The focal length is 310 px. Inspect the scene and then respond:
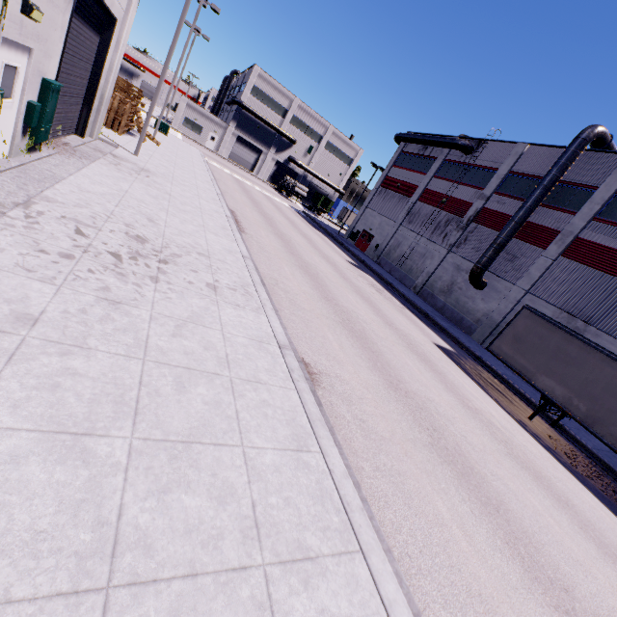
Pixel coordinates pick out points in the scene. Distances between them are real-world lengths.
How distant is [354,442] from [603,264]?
22.4m

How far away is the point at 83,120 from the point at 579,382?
74.1 ft

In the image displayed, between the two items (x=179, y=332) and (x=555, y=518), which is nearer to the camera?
(x=179, y=332)

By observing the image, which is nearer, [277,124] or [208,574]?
[208,574]

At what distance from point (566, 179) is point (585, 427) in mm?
18958

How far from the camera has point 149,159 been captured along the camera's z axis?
1631 centimetres

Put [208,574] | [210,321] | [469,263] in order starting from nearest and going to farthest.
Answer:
[208,574]
[210,321]
[469,263]

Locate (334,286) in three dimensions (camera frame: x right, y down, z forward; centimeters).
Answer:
(125, -106, 1512)

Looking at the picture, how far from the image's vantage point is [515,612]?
13.8 ft

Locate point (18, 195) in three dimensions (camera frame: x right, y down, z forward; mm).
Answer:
(-5990, -2342, 6379)

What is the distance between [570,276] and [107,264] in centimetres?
2530

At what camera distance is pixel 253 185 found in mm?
39406

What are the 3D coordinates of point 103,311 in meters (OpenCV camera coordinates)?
(-3.01, 0.05, 4.54)

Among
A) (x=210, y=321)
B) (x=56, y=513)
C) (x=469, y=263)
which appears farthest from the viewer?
(x=469, y=263)

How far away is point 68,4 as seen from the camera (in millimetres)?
7512

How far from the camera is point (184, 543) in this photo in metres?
2.64

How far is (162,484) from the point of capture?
2.95 m

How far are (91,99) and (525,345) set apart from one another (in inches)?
841

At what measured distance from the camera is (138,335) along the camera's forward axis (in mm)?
4496

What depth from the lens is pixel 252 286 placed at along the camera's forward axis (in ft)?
28.0

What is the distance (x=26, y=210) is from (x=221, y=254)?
4556 mm

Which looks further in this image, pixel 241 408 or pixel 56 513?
pixel 241 408

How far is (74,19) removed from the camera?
894 cm
